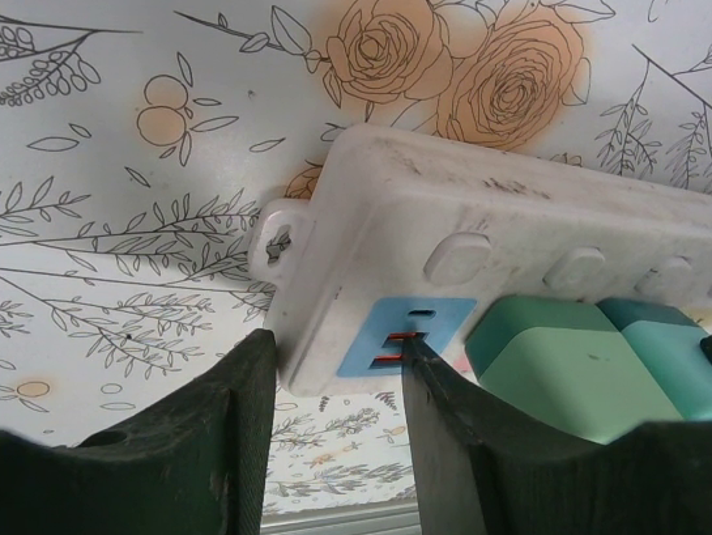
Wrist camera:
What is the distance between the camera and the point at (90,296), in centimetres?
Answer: Around 13.5 cm.
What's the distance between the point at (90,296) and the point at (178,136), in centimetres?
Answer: Around 5.3 cm.
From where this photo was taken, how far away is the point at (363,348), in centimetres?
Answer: Around 14.5 cm.
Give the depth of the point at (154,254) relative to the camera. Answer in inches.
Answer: Around 5.2 in.
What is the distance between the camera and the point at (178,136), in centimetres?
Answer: Around 11.3 cm.
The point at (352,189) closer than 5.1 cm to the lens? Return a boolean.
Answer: False
